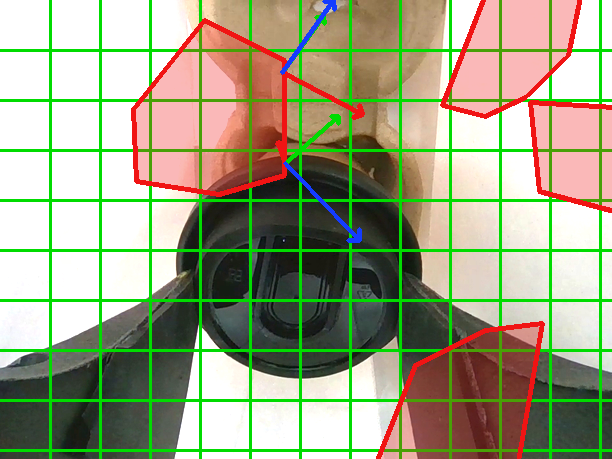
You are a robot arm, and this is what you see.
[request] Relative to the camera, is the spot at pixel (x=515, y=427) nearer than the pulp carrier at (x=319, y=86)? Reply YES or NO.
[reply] YES
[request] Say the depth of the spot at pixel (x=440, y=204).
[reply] Roughly 9.0 inches from the viewpoint.
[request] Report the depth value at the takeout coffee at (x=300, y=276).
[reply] Roughly 5.3 inches from the viewpoint.
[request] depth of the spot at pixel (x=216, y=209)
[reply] Roughly 5.4 inches.
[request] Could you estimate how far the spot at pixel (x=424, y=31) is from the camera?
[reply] 6.4 inches, roughly.
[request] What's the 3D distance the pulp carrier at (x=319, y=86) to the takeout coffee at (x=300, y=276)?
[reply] The distance is about 3.2 inches.
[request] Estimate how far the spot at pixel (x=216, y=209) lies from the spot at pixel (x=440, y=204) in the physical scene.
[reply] Around 5.4 inches.
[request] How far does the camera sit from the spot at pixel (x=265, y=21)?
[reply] Maybe 6.5 inches.
